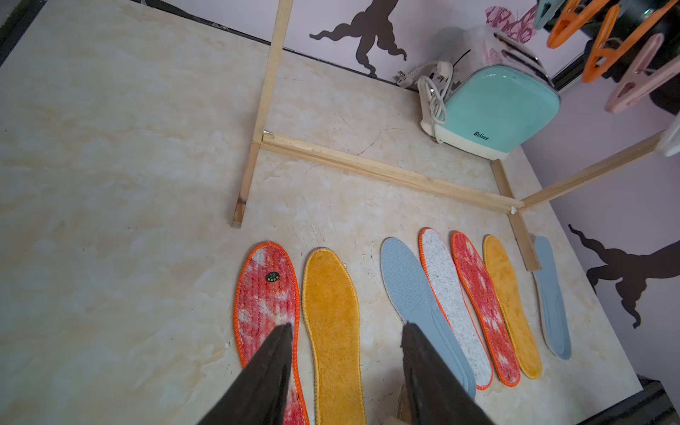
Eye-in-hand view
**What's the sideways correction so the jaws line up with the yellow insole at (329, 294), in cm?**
left by 1.8 centimeters

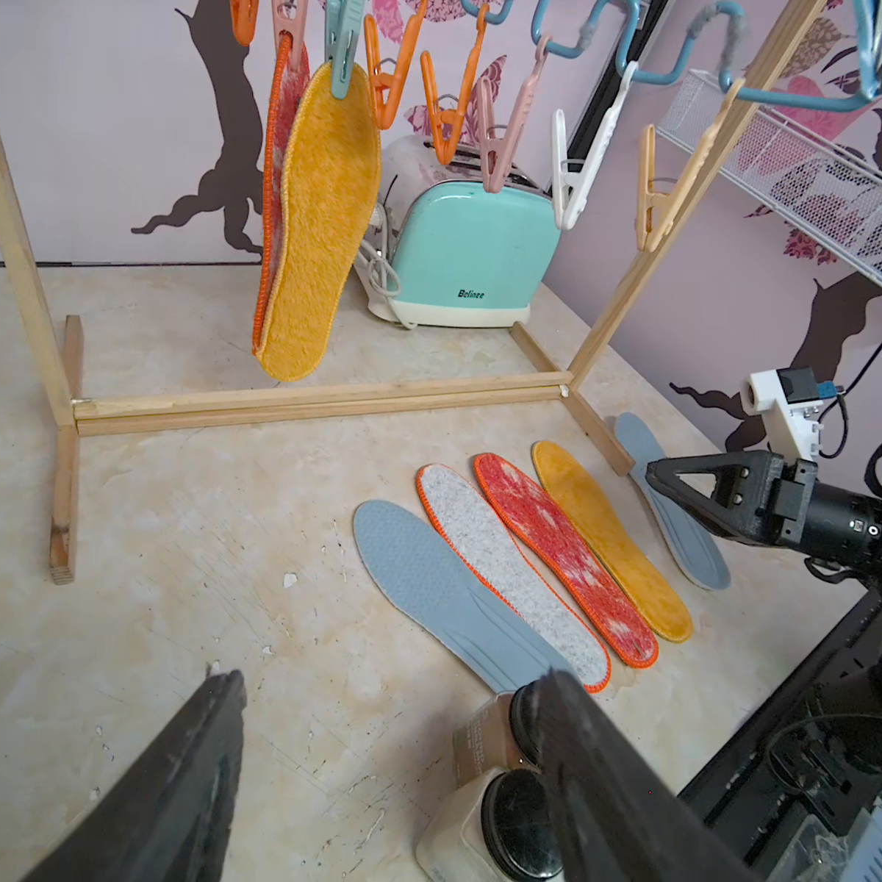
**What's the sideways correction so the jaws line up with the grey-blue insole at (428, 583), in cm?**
right by 4.1 centimeters

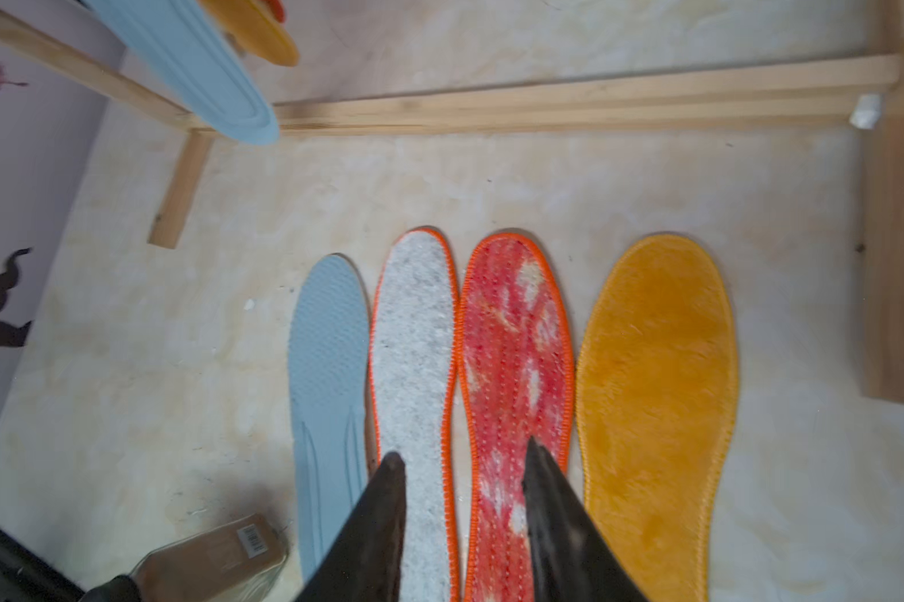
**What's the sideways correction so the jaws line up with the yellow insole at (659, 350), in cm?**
right by 10.8 centimeters

